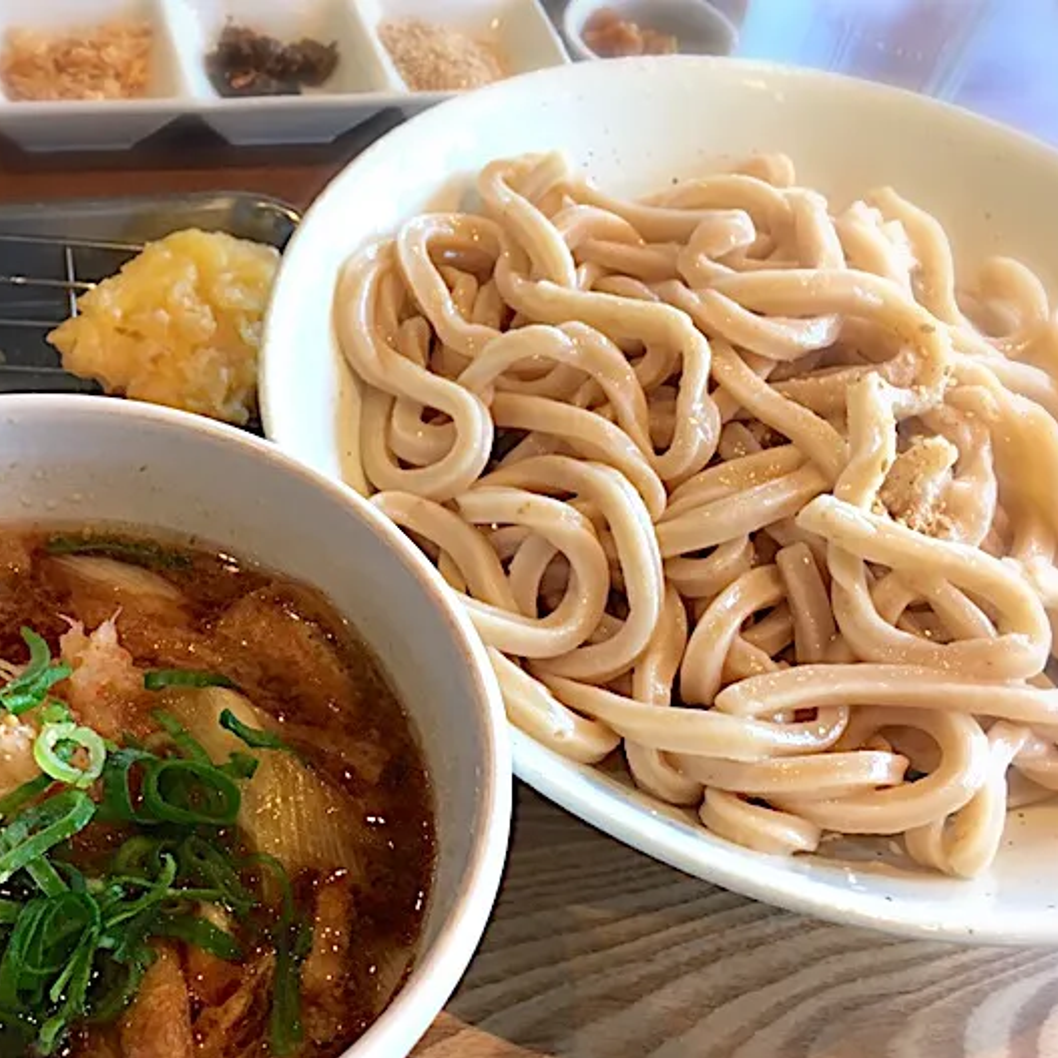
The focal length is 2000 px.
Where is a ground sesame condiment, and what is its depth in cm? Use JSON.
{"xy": [440, 57], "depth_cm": 57.0}
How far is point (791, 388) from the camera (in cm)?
41.9
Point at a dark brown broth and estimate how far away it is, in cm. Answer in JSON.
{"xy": [95, 1050], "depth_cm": 29.7}
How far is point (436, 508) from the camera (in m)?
0.411
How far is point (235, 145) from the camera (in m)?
0.532
